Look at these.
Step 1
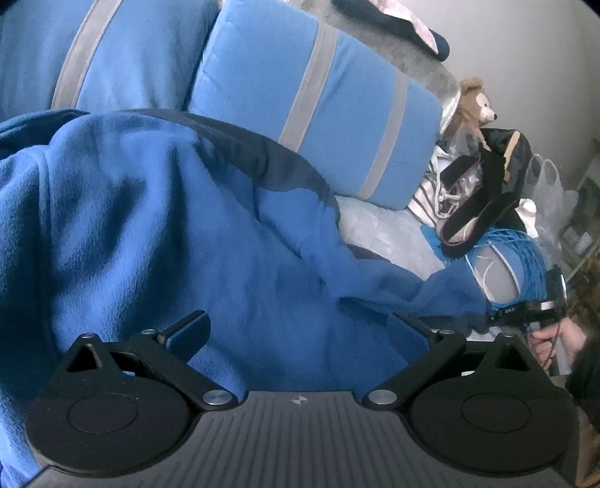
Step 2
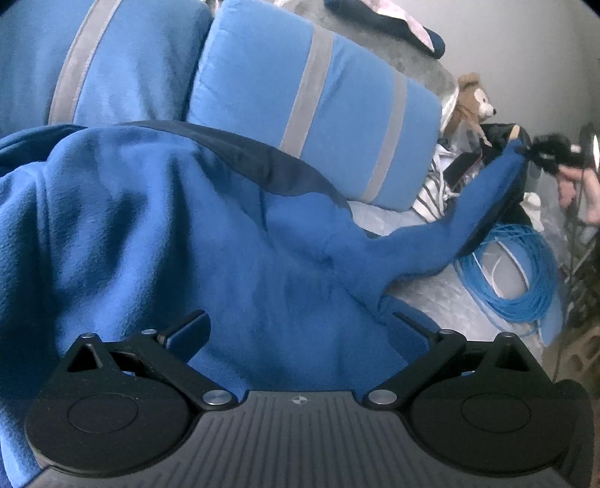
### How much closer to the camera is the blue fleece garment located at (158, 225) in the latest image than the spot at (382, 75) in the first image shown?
11.6 in

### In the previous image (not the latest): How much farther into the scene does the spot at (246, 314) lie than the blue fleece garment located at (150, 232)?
2.0 in

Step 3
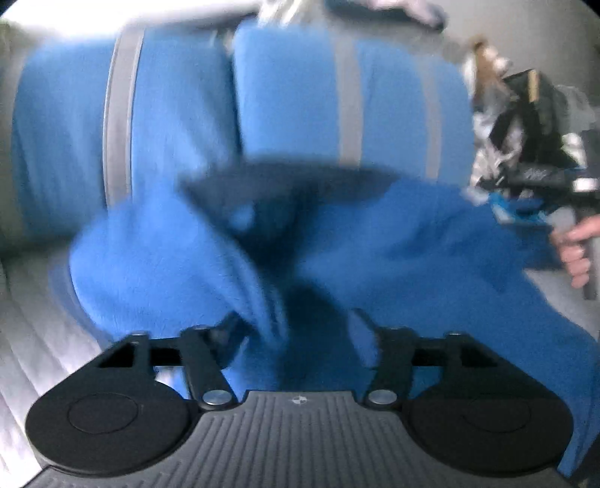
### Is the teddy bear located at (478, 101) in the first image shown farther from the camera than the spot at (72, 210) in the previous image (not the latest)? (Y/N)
Y

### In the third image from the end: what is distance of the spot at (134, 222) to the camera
6.4 in

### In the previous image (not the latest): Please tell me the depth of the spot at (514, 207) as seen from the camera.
22.9 in

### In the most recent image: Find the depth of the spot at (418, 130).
19.4 in

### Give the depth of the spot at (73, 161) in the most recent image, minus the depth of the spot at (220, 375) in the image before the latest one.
4.8 in

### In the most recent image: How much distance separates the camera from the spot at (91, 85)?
10.3 in

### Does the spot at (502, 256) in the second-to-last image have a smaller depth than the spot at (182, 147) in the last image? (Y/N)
N

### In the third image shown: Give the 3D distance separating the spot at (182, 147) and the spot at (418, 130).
17.6 in

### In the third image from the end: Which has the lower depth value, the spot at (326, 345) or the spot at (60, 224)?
the spot at (60, 224)

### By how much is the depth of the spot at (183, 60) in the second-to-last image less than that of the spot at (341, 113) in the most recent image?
4.5 in

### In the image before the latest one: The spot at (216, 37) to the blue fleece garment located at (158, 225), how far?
13.8 in

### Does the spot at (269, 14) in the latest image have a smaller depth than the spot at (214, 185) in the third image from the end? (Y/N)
N

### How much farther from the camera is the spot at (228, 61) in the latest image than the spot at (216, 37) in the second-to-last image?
2.1 in

